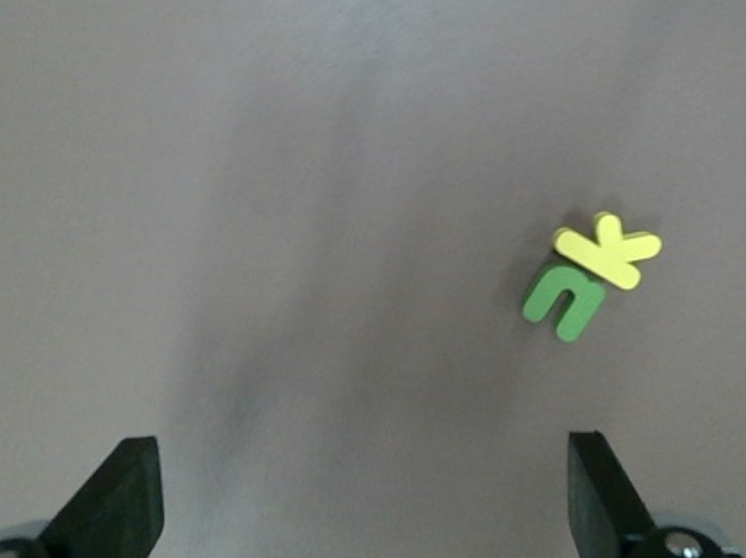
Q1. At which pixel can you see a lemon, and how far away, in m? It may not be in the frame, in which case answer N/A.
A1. N/A

Q2. Point to a green letter. It may not be in the frame, in which case answer N/A.
A2. (582, 305)

